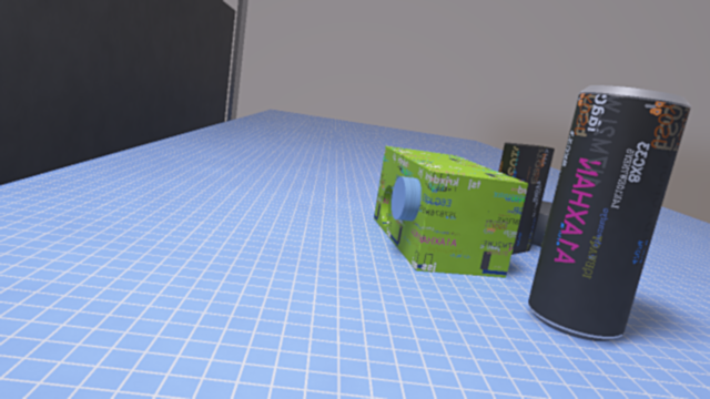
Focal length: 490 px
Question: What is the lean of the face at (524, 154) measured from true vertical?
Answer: 0°.

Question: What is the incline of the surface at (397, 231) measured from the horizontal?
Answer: 90°.

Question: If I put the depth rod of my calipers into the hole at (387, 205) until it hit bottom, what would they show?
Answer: 6 millimeters.

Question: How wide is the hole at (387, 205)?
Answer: 35 millimeters.

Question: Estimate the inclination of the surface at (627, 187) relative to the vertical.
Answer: 0°.

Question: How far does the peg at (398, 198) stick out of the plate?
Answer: 11 millimeters.

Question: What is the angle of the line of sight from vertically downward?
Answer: 78°.

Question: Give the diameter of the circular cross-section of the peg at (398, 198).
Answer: 31 millimeters.

